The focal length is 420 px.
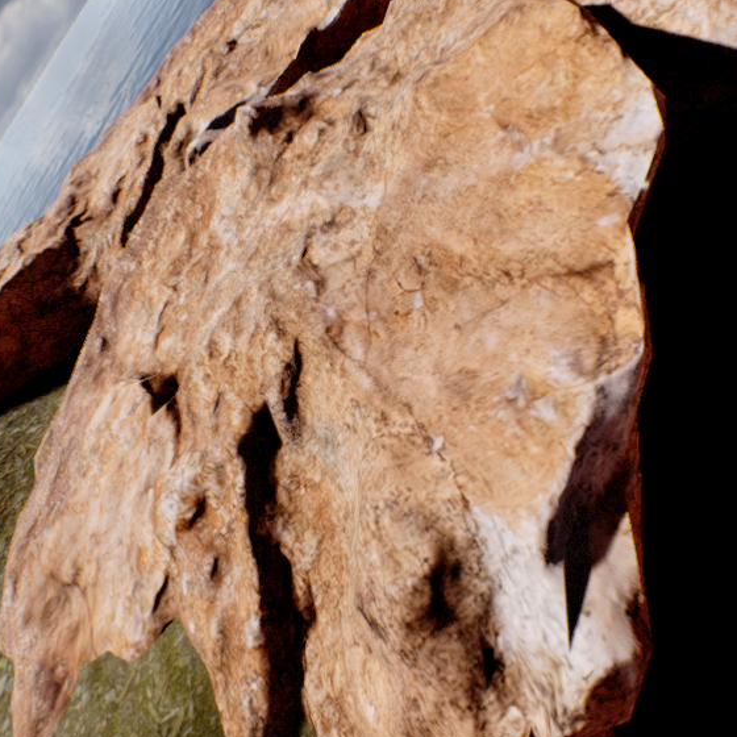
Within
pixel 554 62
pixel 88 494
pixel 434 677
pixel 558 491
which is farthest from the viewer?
pixel 88 494

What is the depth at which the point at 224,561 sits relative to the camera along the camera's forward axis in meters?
16.4

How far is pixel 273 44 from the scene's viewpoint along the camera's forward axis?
38.8 m

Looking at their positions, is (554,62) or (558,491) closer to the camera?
(558,491)

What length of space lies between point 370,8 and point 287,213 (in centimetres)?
2538

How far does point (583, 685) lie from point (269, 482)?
1159cm

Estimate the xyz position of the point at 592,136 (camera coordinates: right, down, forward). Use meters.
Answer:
(7.46, -7.75, 13.85)

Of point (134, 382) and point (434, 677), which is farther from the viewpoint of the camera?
point (134, 382)

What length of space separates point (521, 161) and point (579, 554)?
1274 cm

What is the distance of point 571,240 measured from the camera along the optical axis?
491 inches

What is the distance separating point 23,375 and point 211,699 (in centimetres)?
3618

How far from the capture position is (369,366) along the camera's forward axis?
1475cm

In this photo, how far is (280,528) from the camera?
15.9 m

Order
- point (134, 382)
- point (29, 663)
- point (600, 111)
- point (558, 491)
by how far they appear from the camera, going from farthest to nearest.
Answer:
1. point (134, 382)
2. point (29, 663)
3. point (600, 111)
4. point (558, 491)

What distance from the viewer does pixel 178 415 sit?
2184 cm

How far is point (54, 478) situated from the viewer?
25.3 m

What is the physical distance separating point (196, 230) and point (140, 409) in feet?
44.9

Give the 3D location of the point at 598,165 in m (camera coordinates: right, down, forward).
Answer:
(7.34, -6.53, 13.36)

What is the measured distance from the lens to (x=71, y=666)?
1886 centimetres

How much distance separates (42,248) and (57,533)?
35091mm

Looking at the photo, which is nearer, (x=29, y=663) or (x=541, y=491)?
(x=541, y=491)

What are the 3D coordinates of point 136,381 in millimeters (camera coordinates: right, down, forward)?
(-14357, 720, 25833)

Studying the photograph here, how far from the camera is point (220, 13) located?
57.6m
